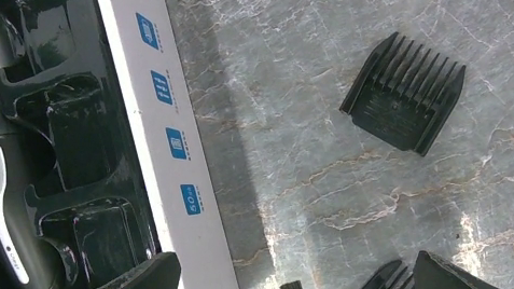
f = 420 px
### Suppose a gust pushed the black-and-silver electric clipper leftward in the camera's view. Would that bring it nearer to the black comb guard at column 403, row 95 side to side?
no

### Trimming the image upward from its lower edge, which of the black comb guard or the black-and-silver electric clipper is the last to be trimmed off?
the black comb guard

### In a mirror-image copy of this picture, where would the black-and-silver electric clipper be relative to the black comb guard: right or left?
right

